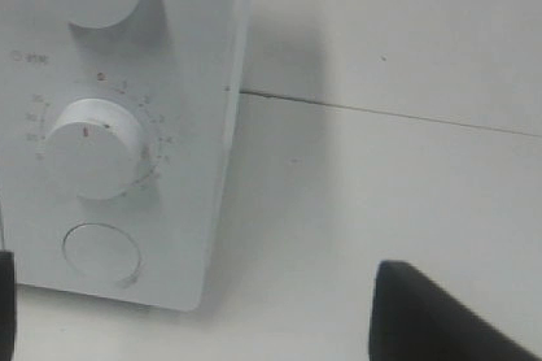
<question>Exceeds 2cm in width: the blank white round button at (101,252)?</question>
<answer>yes</answer>
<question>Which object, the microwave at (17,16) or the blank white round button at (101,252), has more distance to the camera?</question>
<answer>the blank white round button</answer>
